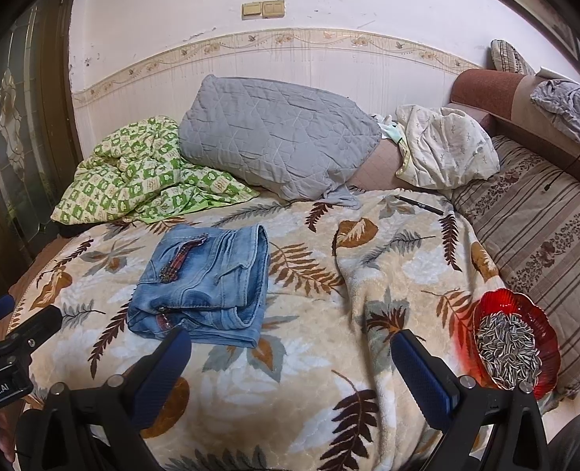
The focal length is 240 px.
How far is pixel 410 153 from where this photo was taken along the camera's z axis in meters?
0.670

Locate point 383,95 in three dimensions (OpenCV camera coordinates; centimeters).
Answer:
(38.6, -59.3, 83.6)

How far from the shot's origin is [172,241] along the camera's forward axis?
369mm

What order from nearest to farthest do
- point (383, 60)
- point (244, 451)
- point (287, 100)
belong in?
point (244, 451)
point (287, 100)
point (383, 60)

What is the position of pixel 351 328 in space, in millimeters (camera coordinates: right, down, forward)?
(85, 126, 306)

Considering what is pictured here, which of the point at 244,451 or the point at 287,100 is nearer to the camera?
the point at 244,451

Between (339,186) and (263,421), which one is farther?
(339,186)

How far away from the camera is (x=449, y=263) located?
41.8 centimetres

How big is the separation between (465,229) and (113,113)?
5.028 ft

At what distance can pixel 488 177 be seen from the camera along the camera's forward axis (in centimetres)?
50.7

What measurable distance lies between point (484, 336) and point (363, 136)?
23.49 inches

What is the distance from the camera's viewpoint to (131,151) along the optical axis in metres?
0.648

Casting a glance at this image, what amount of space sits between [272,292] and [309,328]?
0.089m

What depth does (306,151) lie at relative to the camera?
0.590m

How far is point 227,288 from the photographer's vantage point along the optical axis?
27.5 cm

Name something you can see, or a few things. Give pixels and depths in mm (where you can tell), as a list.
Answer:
- red dish (514, 341)
- blanket (269, 393): 235 mm

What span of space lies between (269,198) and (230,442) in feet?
1.892

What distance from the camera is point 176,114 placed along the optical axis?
0.912 meters
